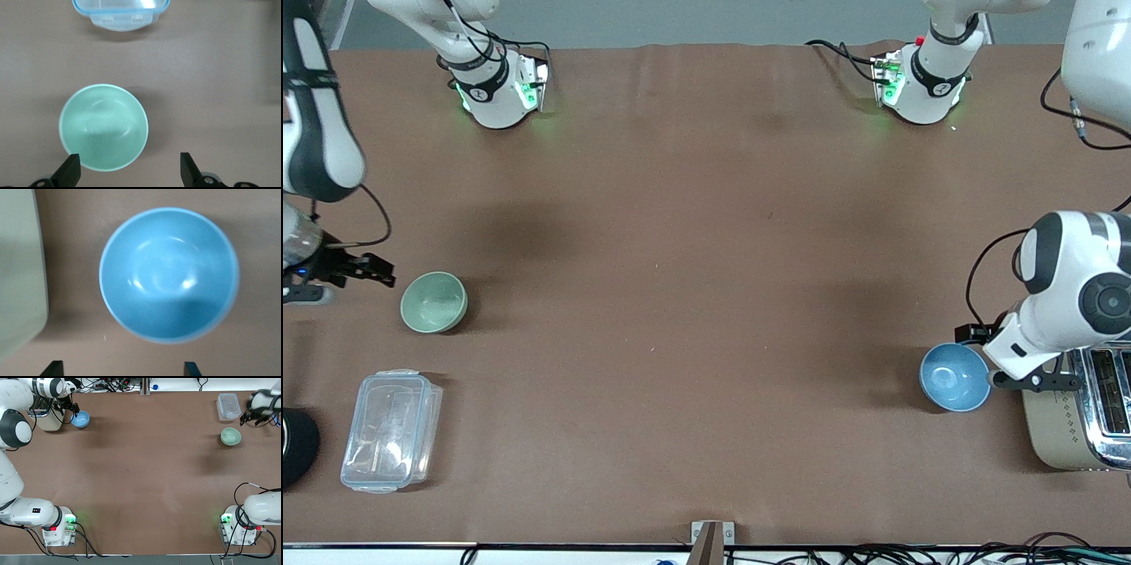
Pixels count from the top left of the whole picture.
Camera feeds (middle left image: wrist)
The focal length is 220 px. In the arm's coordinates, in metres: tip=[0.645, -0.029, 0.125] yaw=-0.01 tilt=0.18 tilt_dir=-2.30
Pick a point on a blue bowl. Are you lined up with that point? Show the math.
Blue bowl: pixel (170, 274)
Where the gripper would land: (139, 322)
Offset right in the image ≈ 0.037 m
Offset up in the image ≈ 0.062 m
Image right, in the arm's axes = (cos(yaw), sin(yaw)) = (cos(-0.01), sin(-0.01)) = (1.000, -0.010)
Image up, in the arm's axes = (-sin(yaw), cos(yaw)) = (0.010, 1.000)
Move = offset right × image right + offset up × image up = 0.037 × (1.000, -0.010) + 0.062 × (0.010, 1.000) = (0.038, 0.062) m
New position = tip + move = (0.645, -0.029) + (0.038, 0.062) = (0.683, 0.033) m
Length of the move = √(0.038² + 0.062²) = 0.073 m
Lined up (within 0.02 m)? 0.073 ≥ 0.02, so no
